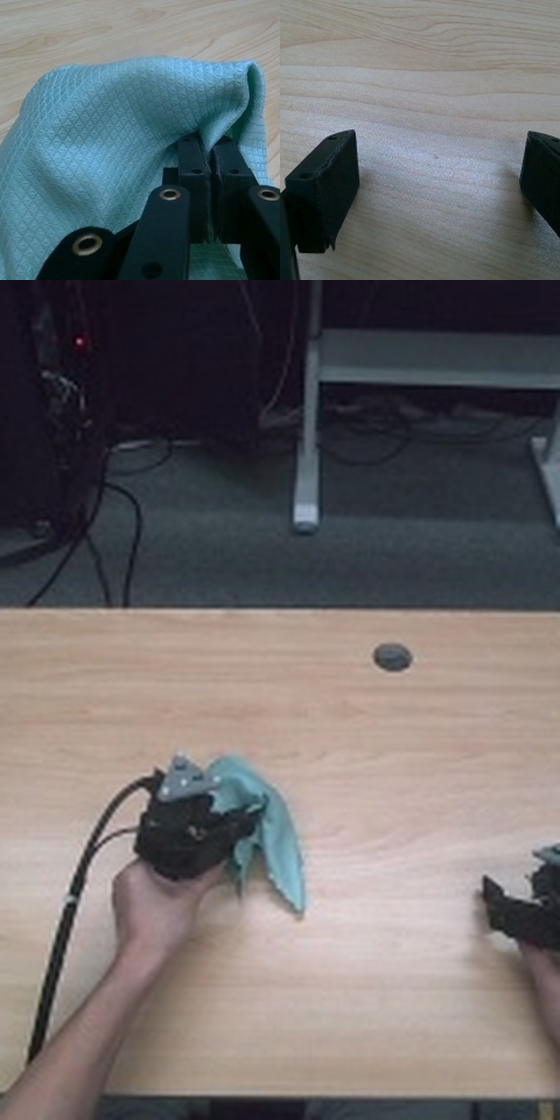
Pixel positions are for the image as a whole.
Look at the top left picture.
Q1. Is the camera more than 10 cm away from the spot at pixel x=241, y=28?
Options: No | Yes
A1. Yes

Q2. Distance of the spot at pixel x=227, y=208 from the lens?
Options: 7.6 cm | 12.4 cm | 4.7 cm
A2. 7.6 cm

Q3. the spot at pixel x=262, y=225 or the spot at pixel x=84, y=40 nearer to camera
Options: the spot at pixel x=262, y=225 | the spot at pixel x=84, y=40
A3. the spot at pixel x=262, y=225

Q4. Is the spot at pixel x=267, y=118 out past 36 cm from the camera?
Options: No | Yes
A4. No

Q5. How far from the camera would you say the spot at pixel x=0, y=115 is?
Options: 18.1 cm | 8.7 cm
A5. 18.1 cm

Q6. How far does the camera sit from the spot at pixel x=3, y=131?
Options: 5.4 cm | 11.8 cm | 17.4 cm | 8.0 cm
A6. 17.4 cm

